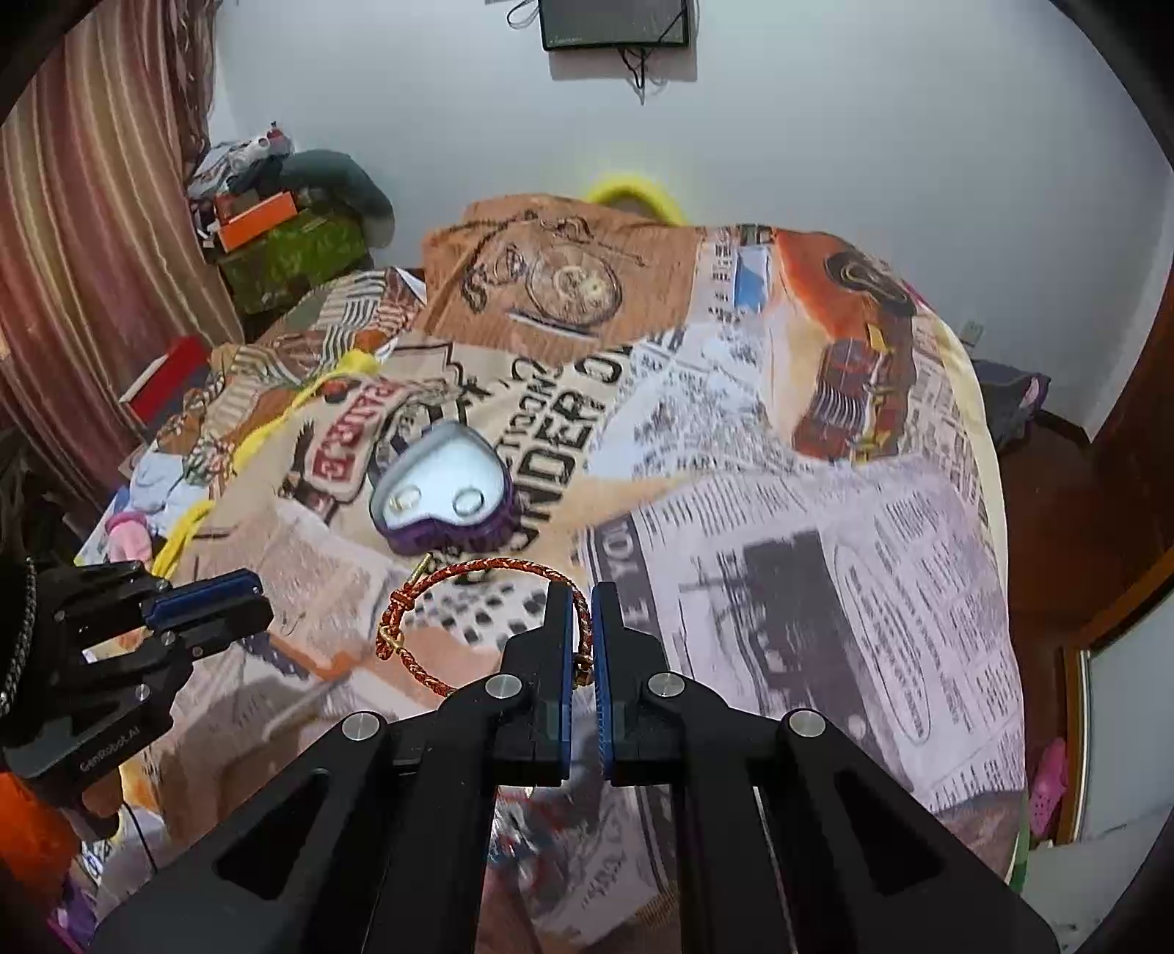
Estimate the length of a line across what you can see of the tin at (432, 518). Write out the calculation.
Actual size ≈ 9.9 cm
Edges: (395, 553), (499, 457)
Size in the image = √((499 - 395)² + (553 - 457)²) = 142 px
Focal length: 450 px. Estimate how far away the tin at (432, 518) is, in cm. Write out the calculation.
Depth = focal length × actual size / size in the image = 450 × 9.9 / 142 = 31.4 cm
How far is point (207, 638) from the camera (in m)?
0.122
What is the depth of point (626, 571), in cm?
22.8
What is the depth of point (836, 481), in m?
0.280
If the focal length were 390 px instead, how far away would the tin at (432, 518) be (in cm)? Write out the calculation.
Depth = focal length × actual size / size in the image = 390 × 9.9 / 142 = 27.2 cm
